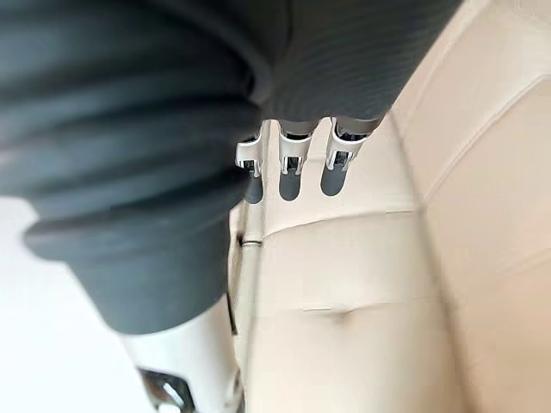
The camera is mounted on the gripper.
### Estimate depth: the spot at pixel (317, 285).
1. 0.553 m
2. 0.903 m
1

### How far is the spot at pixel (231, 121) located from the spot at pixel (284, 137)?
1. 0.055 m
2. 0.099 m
2

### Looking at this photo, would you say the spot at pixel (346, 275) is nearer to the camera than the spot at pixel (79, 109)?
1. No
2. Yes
1

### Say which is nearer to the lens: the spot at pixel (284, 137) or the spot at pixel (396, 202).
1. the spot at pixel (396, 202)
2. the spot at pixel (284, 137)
2

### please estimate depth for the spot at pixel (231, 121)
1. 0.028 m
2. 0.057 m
2

